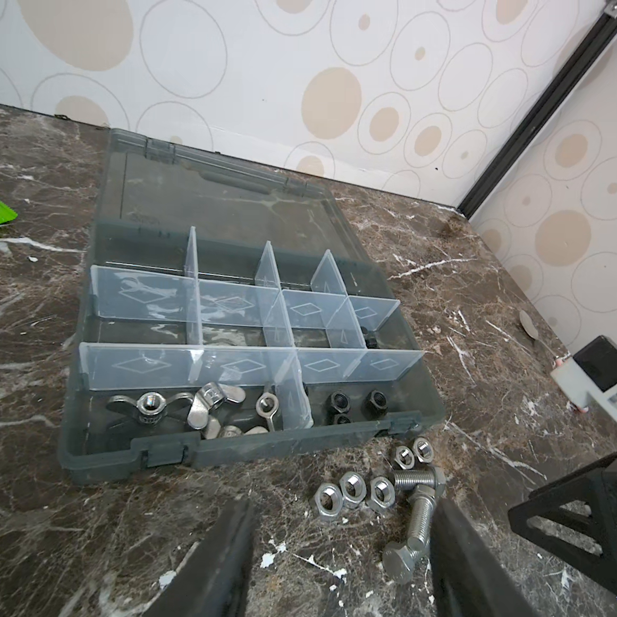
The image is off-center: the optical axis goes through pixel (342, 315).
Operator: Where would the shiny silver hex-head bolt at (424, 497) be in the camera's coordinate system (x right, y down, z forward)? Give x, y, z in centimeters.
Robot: (7.2, 14.5, 31.1)
